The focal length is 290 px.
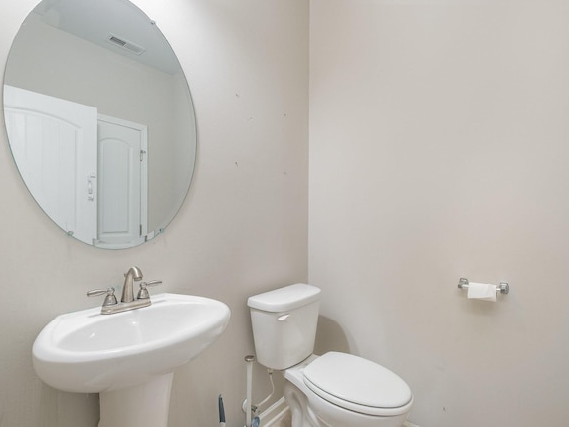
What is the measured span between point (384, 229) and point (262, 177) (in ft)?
2.35

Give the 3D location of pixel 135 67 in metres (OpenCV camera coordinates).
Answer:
(-0.55, -0.54, 1.08)

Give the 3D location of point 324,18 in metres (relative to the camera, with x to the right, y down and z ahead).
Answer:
(0.25, -1.21, 1.79)

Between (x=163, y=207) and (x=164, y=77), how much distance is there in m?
0.51

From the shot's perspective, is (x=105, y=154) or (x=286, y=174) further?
(x=286, y=174)

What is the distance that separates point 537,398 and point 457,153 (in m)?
1.08

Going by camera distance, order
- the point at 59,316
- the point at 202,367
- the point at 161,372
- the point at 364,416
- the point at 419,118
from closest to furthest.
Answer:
the point at 161,372 → the point at 59,316 → the point at 364,416 → the point at 202,367 → the point at 419,118

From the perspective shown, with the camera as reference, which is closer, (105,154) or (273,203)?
(105,154)

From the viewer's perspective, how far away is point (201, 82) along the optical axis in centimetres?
124

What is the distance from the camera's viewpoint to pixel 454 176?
4.44ft

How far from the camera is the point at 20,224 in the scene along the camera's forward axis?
0.82 m

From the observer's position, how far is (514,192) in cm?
121

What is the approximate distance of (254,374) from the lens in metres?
1.44

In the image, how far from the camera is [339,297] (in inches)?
67.2

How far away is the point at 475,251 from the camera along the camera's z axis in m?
1.29

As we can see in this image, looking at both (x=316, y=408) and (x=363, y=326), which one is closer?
(x=316, y=408)

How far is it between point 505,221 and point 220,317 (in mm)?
1235

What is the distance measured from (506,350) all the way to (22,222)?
5.98ft

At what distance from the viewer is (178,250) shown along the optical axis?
1.16 meters

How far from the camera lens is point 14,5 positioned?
2.67 feet

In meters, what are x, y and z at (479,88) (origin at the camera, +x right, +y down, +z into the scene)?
(0.88, -0.57, 1.29)

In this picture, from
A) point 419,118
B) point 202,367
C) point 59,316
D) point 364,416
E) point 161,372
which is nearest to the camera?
point 161,372

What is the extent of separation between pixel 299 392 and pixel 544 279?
1.14m
